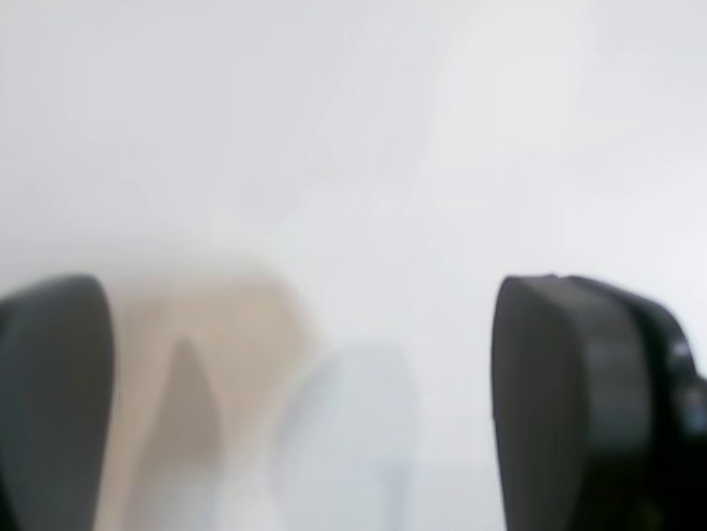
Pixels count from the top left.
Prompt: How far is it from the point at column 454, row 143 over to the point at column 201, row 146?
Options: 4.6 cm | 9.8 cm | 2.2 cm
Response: 4.6 cm

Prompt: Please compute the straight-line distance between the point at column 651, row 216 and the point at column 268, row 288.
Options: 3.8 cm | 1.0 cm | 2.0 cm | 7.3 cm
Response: 7.3 cm

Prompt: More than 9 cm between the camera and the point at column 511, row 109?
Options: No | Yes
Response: Yes

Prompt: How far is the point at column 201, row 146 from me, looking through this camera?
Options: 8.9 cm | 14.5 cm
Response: 14.5 cm

